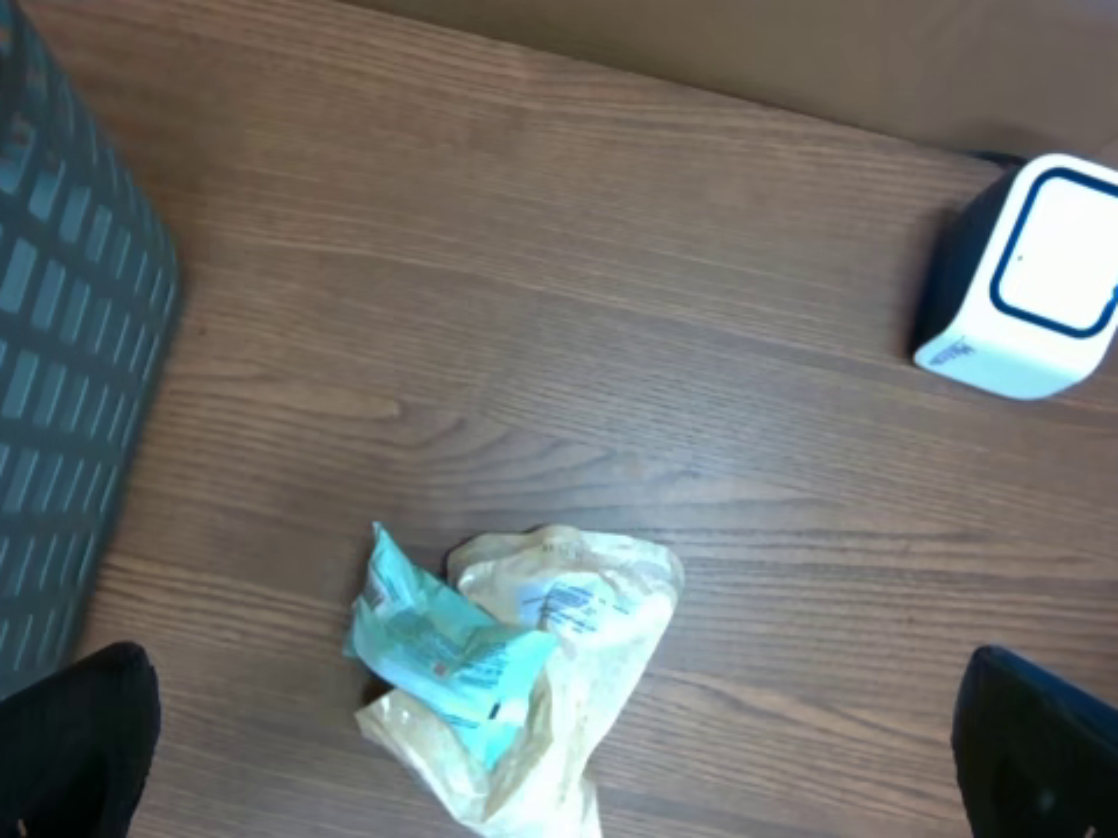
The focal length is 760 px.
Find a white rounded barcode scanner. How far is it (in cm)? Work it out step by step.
Pixel: (1046, 245)
Edges: (987, 389), (1082, 161)
Size in pixels = √((1082 - 987)² + (389 - 161)²) = 247 px
True size ≈ 13.8 cm
Depth = focal length · true size / size in pixels = 760 · 13.8 / 247 = 42.5 cm
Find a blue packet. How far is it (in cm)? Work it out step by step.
Pixel: (436, 648)
Edges: (359, 598), (527, 707)
Size in pixels = √((527 - 359)² + (707 - 598)²) = 200 px
True size ≈ 10.2 cm
Depth = focal length · true size / size in pixels = 760 · 10.2 / 200 = 38.8 cm
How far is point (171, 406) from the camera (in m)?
0.451
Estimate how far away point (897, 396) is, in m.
0.485
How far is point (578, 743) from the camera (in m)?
0.386
